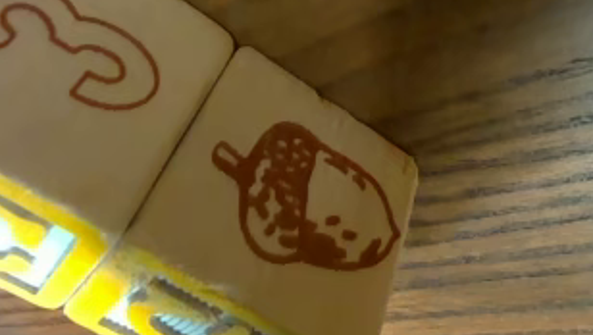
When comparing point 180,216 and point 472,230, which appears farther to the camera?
point 472,230

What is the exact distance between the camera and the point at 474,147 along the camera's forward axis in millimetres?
82

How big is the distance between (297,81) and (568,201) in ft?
0.13

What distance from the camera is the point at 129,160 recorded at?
7.4 centimetres

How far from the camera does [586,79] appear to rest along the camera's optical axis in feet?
0.22

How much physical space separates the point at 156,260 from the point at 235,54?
0.093 ft

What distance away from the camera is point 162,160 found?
0.07 meters

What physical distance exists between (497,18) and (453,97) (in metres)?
0.01

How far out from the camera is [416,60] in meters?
0.07

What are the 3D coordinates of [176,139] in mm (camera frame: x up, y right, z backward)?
(3, -14, -77)

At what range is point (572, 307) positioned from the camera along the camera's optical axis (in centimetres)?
10.1

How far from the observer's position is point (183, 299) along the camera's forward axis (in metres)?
0.07

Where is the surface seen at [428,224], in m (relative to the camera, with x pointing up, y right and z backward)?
(-0.009, 0.021, -0.098)

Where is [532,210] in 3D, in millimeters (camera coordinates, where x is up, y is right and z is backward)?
(-6, 34, -87)

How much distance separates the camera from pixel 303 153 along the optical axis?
0.08 m

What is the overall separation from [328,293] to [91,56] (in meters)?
0.04

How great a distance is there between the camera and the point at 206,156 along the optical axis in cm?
7.7

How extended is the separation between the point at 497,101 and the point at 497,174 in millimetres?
13

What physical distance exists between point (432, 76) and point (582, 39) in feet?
0.06
